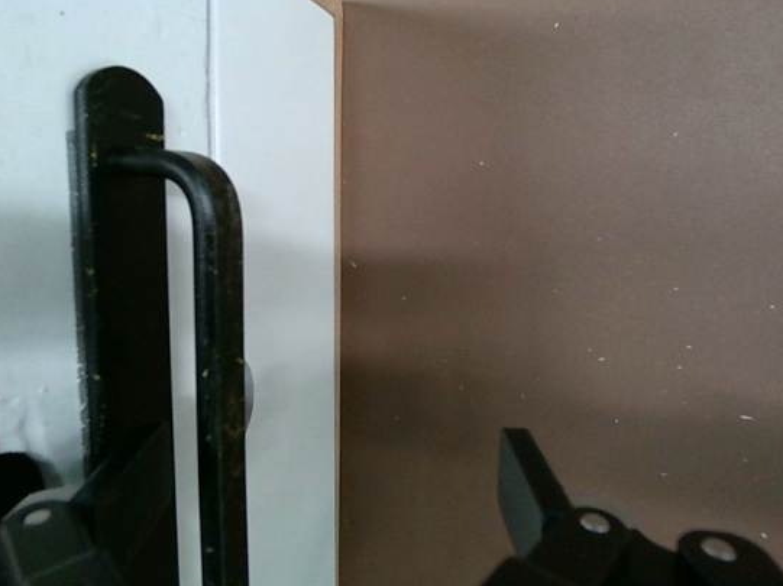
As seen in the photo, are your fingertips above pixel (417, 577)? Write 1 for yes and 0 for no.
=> 1
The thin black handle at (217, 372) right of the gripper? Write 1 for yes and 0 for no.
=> 0
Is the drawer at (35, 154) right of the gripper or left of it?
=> left
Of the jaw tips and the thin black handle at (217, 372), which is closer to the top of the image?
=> the thin black handle at (217, 372)
